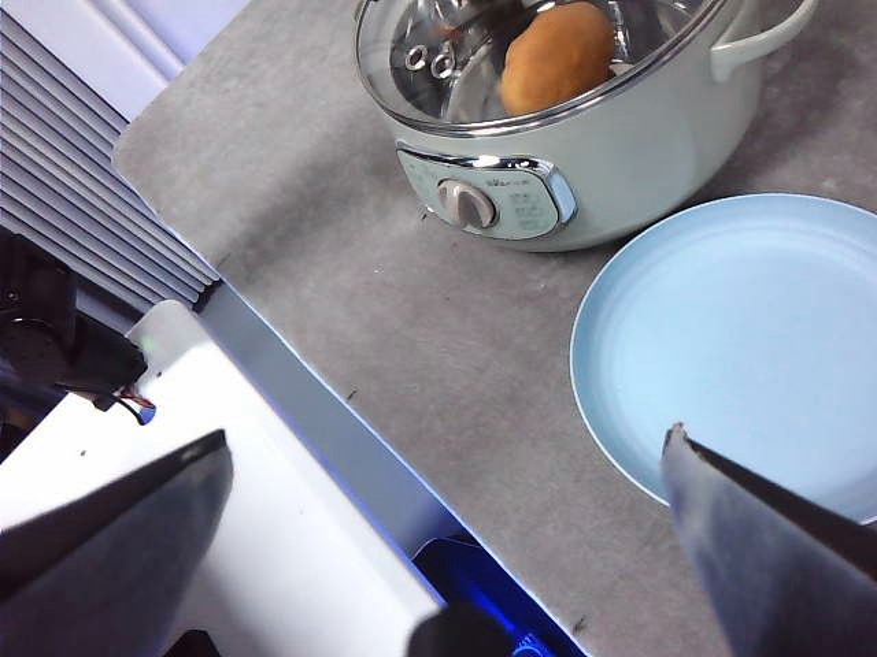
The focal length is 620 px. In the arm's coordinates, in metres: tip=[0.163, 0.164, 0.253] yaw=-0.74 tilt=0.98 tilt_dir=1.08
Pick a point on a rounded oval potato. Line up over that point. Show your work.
Rounded oval potato: at (554, 59)
Spot straight below the gripper: (602, 607)
Error right in the image ≈ 0.023 m (measured parallel to the ground, though from here the point appears left of the landing spot)
Error up in the image ≈ 0.294 m
Image right, in the arm's axes = (cos(yaw), sin(yaw)) = (cos(-0.74), sin(-0.74)) = (0.738, -0.674)
Image up, in the arm's axes = (-sin(yaw), cos(yaw)) = (0.674, 0.738)
Move = error right × image right + error up × image up = 0.023 × (0.738, -0.674) + 0.294 × (0.674, 0.738) = (0.215, 0.201) m
Goal = tip + move = (0.163, 0.164) + (0.215, 0.201) = (0.378, 0.365) m
Length of the move = √(0.215² + 0.201²) = 0.294 m
Lined up before moving (within 0.02 m)? 0.294 ≥ 0.02, so no
